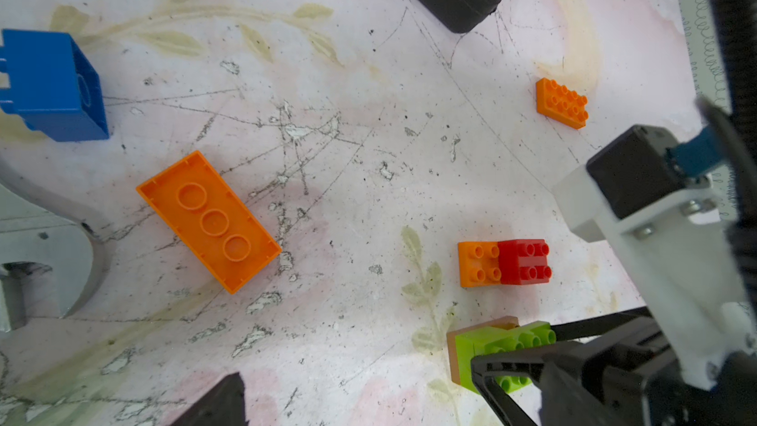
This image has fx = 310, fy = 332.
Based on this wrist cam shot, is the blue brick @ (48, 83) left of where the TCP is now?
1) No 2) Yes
2) Yes
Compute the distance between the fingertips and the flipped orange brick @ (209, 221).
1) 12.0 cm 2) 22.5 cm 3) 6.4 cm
1) 12.0 cm
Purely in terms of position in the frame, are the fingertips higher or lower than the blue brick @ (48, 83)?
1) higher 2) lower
2) lower
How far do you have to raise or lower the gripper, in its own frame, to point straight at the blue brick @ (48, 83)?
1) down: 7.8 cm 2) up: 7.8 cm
2) up: 7.8 cm
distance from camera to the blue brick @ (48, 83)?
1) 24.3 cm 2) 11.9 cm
2) 11.9 cm
